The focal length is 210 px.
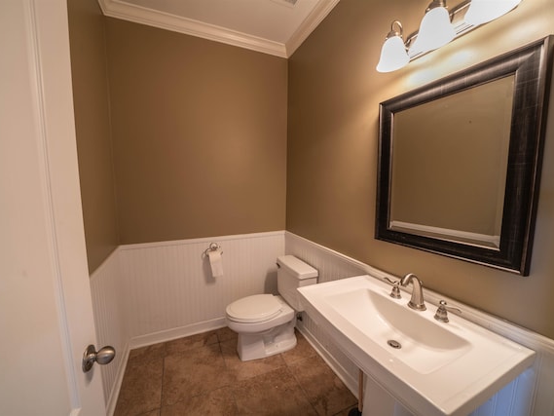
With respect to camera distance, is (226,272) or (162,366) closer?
(162,366)

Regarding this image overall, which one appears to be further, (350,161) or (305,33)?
(305,33)

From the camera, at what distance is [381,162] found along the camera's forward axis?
120 centimetres

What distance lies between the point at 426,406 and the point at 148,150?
2.08m

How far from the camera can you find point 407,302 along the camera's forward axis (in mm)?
1014

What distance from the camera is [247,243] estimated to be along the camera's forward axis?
215cm

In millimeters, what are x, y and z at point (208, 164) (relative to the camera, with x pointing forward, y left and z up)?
(1916, 623, 396)

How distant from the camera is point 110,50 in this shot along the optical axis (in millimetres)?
1550

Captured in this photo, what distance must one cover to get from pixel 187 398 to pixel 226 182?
5.28 feet

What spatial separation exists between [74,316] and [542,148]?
142cm

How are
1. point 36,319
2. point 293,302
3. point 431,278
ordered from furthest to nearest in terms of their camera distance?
point 293,302, point 431,278, point 36,319

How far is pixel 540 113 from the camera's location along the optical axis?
2.27 ft

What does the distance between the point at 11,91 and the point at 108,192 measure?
4.30 feet

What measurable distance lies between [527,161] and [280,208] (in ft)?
5.69

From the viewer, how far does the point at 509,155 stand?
0.76 m

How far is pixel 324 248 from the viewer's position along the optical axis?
1.68m

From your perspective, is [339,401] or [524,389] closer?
[524,389]

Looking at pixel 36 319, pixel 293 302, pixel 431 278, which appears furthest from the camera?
pixel 293 302

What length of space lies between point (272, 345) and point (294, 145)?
5.80 feet

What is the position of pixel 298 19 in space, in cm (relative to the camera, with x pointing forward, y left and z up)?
(174, -17, 151)

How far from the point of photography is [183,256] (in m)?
1.91

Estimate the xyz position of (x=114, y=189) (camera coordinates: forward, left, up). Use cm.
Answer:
(162, 127, 14)

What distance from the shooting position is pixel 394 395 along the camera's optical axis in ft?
2.02
